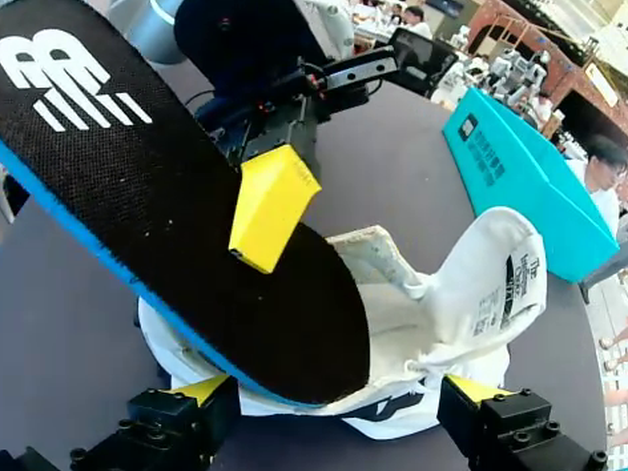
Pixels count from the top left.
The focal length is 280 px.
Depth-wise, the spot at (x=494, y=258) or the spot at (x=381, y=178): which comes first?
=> spot at (x=494, y=258)
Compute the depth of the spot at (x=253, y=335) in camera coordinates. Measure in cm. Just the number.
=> 8.3
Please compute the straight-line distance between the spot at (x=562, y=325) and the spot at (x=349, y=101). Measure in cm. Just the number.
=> 47.6
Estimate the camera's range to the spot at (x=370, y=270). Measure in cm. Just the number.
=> 15.7
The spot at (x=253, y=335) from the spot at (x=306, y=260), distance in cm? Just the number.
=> 4.5
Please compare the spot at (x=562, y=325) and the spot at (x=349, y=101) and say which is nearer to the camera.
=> spot at (x=349, y=101)
